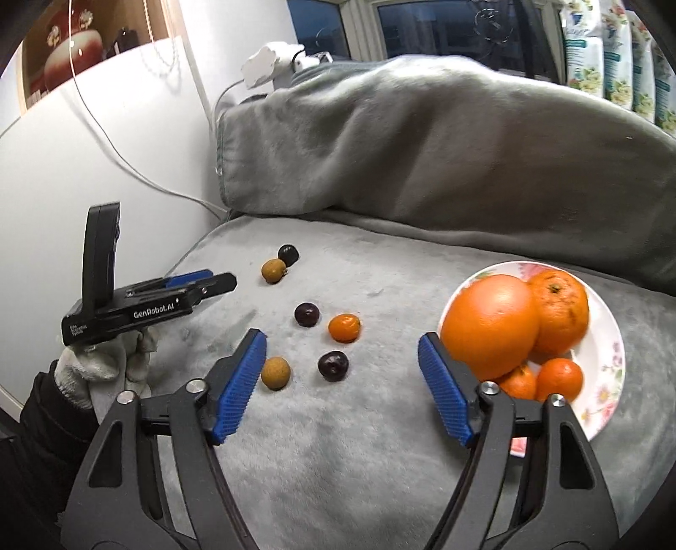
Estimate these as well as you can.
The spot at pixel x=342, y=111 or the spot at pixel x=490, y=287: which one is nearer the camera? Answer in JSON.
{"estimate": "spot at pixel x=490, y=287"}
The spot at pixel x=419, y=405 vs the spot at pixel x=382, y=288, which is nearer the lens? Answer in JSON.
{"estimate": "spot at pixel x=419, y=405"}
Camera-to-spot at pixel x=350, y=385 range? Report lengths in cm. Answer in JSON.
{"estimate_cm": 19.4}
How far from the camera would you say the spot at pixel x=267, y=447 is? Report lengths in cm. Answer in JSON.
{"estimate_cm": 16.1}
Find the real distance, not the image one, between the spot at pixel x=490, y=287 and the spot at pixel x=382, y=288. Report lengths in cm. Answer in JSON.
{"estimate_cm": 13.2}
